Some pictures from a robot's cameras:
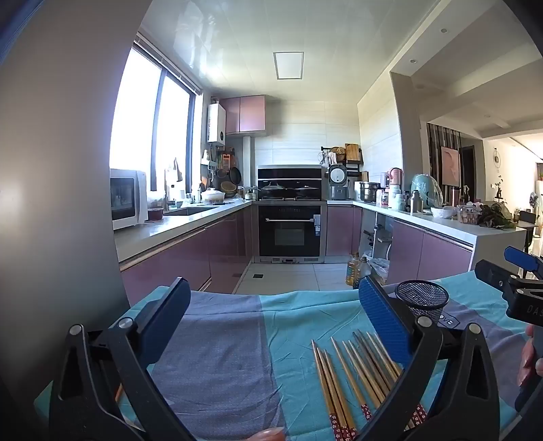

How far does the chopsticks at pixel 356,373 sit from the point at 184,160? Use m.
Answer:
Roughly 2.39 metres.
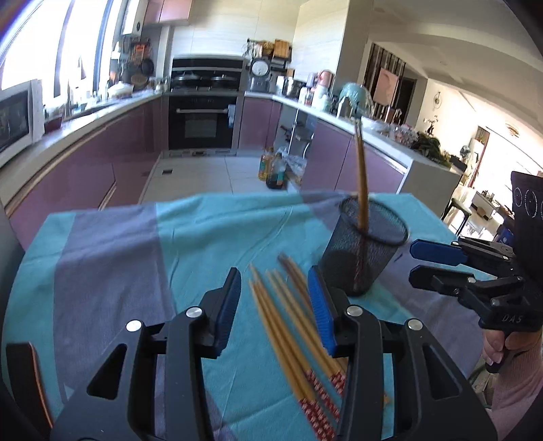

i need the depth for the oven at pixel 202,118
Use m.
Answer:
Roughly 1.99 metres.
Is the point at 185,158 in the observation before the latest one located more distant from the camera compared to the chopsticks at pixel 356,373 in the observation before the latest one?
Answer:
Yes.
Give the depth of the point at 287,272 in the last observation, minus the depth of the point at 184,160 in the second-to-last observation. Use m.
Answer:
-1.87 metres.
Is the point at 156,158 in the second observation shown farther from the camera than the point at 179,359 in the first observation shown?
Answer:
Yes.
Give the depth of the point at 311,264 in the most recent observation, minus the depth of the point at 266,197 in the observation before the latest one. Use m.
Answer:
-2.32 metres.
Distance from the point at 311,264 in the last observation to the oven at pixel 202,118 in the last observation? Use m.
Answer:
Roughly 2.22 metres.
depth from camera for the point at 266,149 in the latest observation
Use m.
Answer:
Roughly 2.41 metres.
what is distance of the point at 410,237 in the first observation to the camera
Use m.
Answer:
Roughly 1.13 metres.
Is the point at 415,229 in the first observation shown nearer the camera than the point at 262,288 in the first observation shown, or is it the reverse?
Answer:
The point at 415,229 in the first observation shown.
